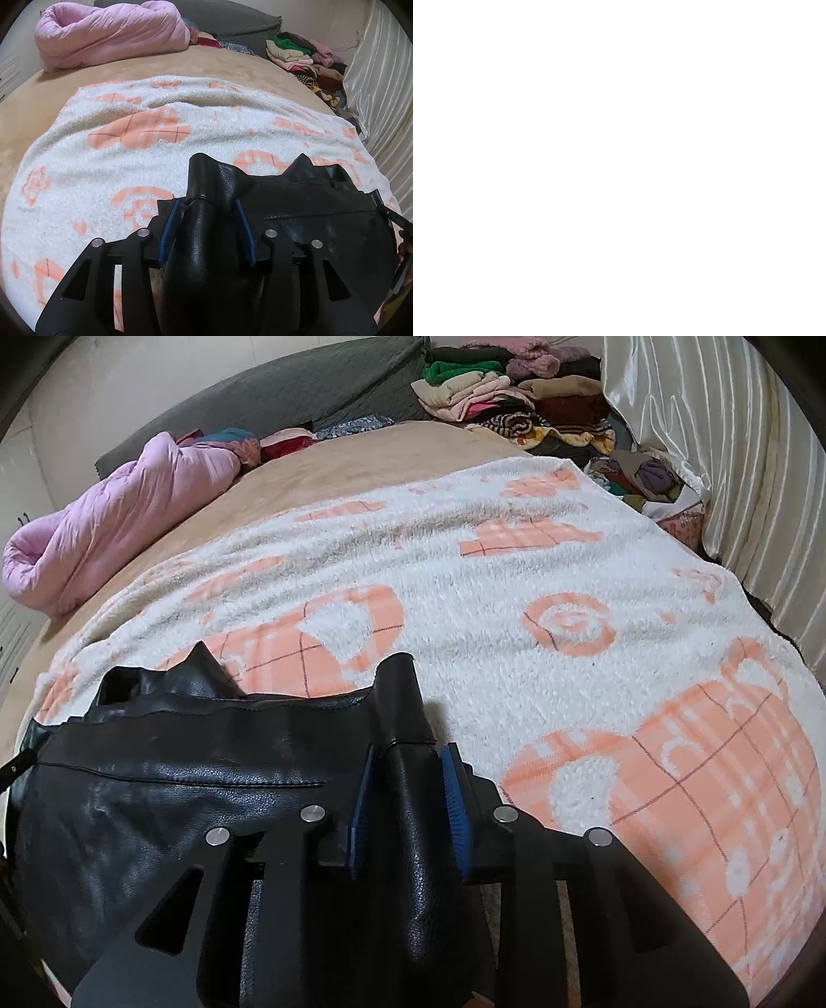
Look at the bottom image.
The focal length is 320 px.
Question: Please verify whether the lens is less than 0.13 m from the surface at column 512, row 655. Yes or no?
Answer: no

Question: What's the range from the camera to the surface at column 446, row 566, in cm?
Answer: roughly 23 cm

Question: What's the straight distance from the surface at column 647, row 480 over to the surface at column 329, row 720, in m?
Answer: roughly 1.32 m

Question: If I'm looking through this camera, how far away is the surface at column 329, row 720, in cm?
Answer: roughly 15 cm

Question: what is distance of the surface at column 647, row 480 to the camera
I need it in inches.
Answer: roughly 30 in

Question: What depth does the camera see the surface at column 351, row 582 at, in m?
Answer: roughly 0.23 m

